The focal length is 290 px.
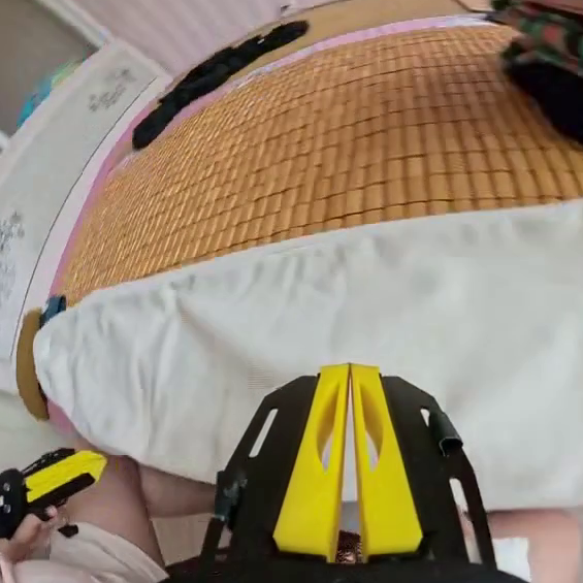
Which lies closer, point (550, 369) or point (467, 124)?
point (550, 369)

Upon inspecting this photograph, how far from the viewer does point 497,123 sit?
365mm

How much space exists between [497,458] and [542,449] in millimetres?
48

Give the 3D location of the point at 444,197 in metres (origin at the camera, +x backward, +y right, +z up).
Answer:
(-0.346, 0.193, 0.134)

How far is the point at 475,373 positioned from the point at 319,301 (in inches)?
7.68

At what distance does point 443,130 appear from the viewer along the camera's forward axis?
408mm

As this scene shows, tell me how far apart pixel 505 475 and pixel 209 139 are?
1011 millimetres

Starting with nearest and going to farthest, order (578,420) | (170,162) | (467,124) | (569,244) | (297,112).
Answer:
(578,420), (569,244), (467,124), (297,112), (170,162)

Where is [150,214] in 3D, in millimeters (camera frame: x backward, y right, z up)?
(-810, -412, 238)

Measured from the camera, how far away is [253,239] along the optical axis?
0.504 metres

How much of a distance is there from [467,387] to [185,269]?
46.6 centimetres

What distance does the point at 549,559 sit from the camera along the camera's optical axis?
11.0 centimetres

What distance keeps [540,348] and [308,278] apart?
28.2 cm

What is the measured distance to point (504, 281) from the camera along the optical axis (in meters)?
0.259

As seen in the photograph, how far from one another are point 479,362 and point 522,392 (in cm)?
5.5

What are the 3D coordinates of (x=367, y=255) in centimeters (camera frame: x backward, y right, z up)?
(-34.7, 9.1, 4.6)

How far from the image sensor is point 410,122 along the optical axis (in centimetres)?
45.1

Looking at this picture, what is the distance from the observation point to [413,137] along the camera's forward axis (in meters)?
0.428

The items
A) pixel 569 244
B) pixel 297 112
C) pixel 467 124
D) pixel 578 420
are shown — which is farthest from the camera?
pixel 297 112

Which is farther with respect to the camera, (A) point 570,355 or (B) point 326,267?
(B) point 326,267

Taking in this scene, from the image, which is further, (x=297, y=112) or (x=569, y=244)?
(x=297, y=112)

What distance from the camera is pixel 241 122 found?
0.775 meters

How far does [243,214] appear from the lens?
55.3 centimetres
